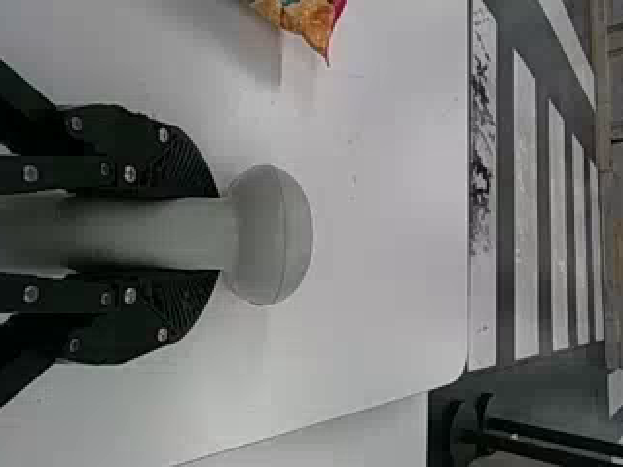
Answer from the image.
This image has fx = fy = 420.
How far from the camera would you say the point at [374, 397] is?
=> It's 0.343 meters away.
whether the point at [226, 148] is farther from the viewer than the point at [598, 78]
(yes/no)
=> No.
How far off is the point at [320, 341] from whoever took this picture?
=> Roughly 0.300 meters.
